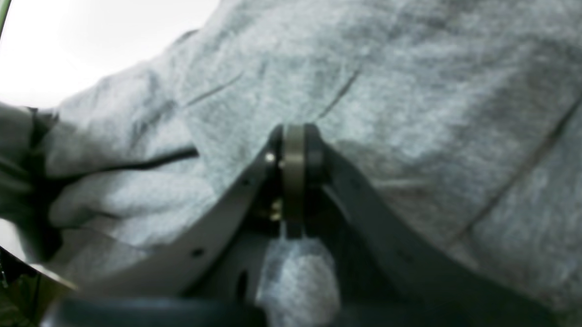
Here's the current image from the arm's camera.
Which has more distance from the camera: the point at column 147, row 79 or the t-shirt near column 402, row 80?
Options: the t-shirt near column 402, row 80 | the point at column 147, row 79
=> the point at column 147, row 79
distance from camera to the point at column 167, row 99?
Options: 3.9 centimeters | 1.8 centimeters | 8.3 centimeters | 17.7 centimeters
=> 17.7 centimeters
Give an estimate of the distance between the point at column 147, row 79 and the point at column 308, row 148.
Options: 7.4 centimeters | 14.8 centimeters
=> 14.8 centimeters
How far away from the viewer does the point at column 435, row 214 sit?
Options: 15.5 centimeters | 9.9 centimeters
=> 9.9 centimeters
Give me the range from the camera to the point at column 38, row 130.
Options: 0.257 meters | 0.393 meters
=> 0.257 meters
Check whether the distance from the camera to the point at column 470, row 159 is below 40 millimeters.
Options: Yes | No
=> No
